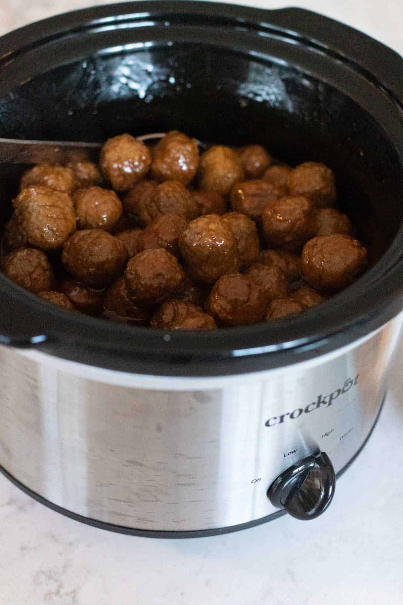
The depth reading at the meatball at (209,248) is 46.6 cm.
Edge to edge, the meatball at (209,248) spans 2.8 cm.
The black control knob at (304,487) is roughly 3.4 cm across.
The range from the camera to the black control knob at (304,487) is 44.8 cm.
